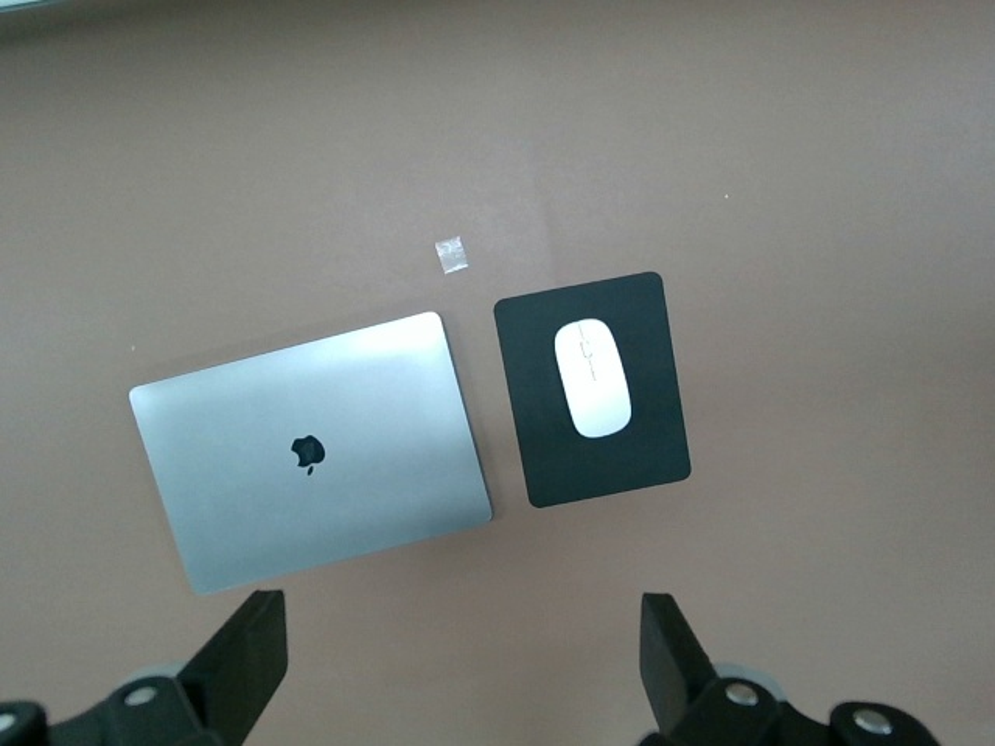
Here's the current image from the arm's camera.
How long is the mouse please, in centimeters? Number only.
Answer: 11.5
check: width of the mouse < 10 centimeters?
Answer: yep
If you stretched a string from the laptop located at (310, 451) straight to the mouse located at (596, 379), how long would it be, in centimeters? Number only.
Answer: 28.0
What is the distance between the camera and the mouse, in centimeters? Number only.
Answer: 57.8
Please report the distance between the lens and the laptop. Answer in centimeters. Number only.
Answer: 56.9
